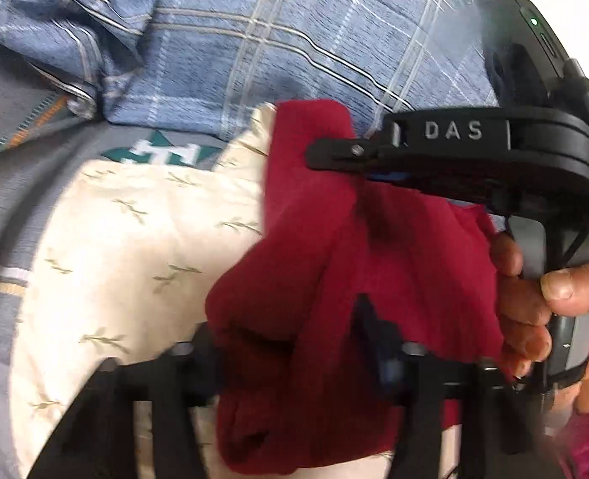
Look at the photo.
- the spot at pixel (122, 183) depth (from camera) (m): 0.141
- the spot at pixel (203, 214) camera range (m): 0.149
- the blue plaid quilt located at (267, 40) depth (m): 0.169
